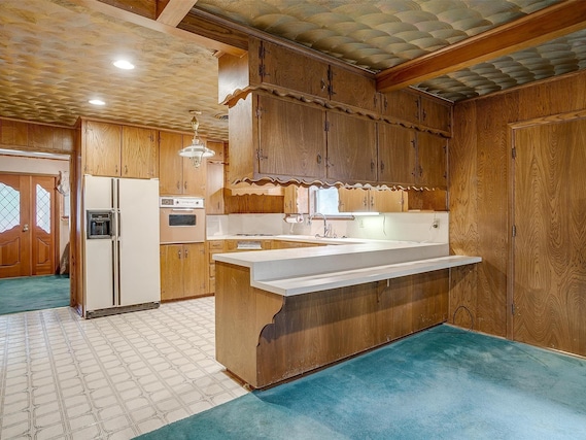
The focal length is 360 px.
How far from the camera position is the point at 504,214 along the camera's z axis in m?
3.70

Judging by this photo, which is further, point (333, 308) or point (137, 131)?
point (137, 131)

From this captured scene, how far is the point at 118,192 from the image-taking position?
4956 millimetres

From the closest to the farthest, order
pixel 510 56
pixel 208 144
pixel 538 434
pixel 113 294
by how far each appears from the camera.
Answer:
pixel 538 434
pixel 510 56
pixel 113 294
pixel 208 144

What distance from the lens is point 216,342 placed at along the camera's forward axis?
3194 millimetres

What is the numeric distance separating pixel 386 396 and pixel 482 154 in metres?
2.76

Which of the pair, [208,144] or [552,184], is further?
[208,144]

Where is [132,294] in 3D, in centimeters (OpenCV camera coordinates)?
(-220, 102, 504)

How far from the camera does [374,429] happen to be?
2168 mm

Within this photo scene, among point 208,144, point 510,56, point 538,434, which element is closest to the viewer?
point 538,434

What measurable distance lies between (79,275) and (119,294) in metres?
0.72

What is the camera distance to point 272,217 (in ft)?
22.2

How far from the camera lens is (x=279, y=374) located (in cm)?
279

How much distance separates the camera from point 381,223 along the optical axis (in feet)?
15.9

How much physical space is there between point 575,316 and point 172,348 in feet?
12.5

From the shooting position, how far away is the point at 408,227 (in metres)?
4.56

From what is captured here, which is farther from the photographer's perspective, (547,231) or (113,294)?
(113,294)

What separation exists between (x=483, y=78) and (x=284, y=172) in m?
2.21

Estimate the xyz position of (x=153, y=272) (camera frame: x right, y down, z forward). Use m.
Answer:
(-1.98, 0.75, 5.22)

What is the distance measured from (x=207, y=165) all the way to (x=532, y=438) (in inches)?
216

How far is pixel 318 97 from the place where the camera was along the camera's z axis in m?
2.86

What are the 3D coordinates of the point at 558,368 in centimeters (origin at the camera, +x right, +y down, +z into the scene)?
(225, 126, 299)

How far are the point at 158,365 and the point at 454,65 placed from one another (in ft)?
11.5
